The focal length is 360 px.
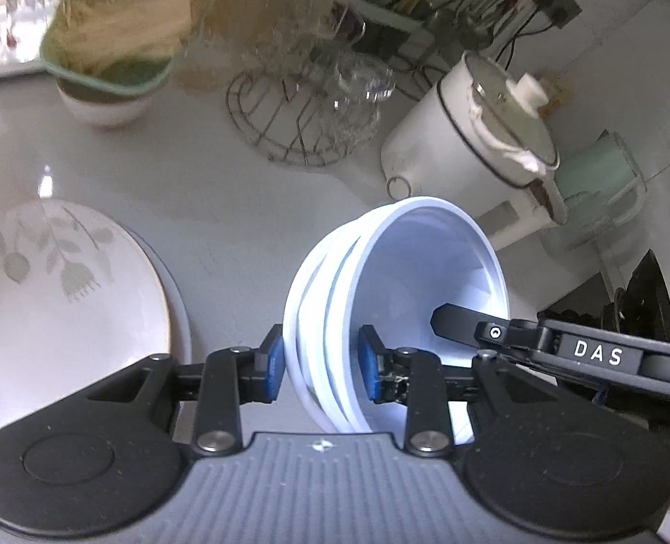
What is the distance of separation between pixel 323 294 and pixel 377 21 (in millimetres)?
457

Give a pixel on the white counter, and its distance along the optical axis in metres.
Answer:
(208, 197), 0.326 metres

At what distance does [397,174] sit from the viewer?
42.5 cm

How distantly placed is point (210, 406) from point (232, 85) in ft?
1.357

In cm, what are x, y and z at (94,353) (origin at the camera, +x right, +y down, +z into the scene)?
(-17.5, 6.2, 22.1)

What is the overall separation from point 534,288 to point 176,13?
2.041 feet

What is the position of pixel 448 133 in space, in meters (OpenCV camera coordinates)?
(0.122, -0.146, 0.358)

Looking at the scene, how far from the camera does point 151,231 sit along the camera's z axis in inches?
11.29

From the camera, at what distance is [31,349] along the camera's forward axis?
197 millimetres

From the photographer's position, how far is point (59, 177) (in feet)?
0.833

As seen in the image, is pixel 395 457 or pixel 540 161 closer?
pixel 395 457

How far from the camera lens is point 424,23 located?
19.25 inches

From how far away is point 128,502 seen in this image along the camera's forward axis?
0.041 m

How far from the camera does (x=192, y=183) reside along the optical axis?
12.70 inches

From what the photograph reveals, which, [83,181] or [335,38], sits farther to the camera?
[335,38]

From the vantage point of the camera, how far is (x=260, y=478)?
0.053 m

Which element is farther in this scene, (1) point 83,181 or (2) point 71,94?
(1) point 83,181

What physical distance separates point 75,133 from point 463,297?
36.6 cm
